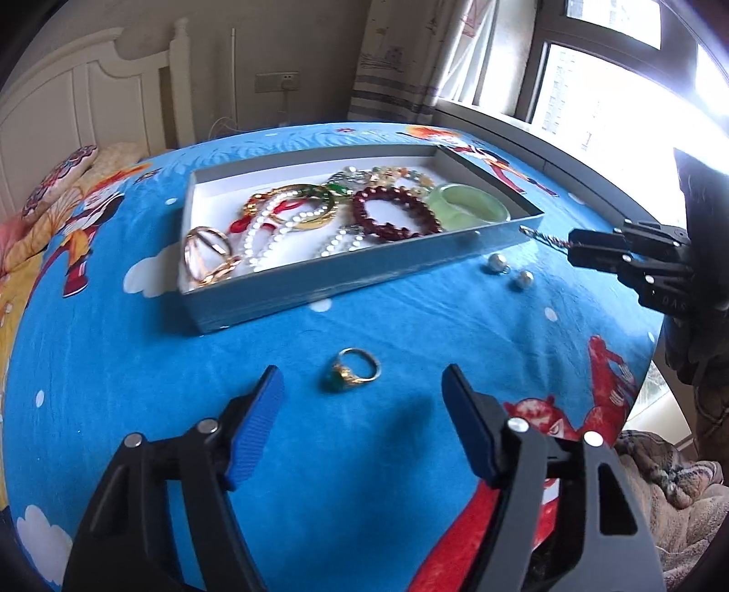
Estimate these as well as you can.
The z-distance from the camera to point column 149, row 419 is 10 centimeters.
Behind point column 293, row 359, at a greater camera distance, sits point column 536, row 339, by 2 centimeters.
The distance between the lens and point column 527, row 260 is 21 centimeters.
Point column 468, row 373 lies at roughly 14 centimeters from the camera.
Point column 436, row 334 appears at a camera distance of 15 centimeters.
Point column 135, row 329 sits 13 centimeters from the camera.
